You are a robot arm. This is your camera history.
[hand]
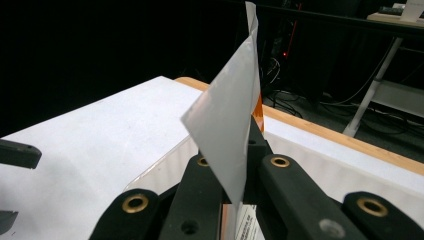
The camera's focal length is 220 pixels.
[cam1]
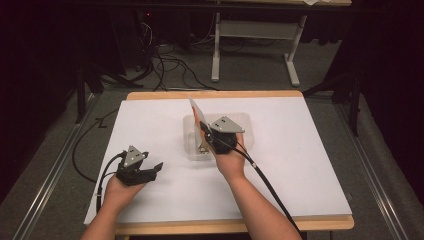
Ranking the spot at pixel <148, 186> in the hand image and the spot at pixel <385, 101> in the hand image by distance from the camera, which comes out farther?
spot at pixel <385, 101> in the hand image
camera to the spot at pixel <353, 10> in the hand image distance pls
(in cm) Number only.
120.7
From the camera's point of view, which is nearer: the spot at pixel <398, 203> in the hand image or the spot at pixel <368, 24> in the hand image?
spot at pixel <398, 203> in the hand image
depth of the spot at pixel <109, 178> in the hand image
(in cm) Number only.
27.1
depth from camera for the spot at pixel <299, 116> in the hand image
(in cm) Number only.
163.9
